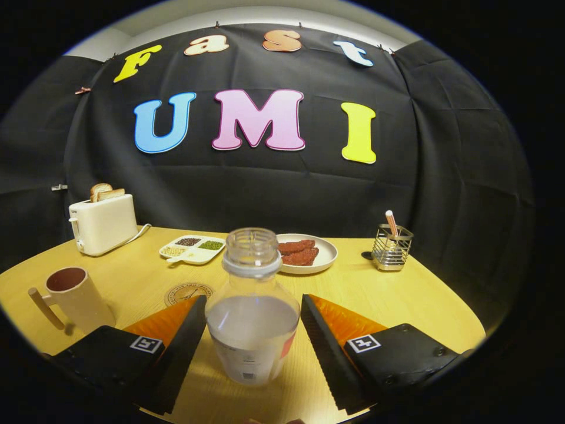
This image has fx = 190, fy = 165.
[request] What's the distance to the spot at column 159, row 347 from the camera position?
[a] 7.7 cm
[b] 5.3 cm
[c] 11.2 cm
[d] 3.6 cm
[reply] b
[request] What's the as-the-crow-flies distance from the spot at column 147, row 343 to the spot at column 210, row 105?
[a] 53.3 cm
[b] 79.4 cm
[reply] b
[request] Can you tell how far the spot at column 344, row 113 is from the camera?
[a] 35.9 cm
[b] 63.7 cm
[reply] b
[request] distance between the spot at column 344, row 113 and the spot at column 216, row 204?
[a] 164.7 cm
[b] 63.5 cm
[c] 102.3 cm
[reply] b
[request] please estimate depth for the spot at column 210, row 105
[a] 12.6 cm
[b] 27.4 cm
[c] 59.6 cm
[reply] c
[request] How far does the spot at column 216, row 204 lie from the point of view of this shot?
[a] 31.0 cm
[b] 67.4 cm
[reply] b
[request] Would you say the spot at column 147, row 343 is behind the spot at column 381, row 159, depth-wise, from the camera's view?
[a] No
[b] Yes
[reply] a
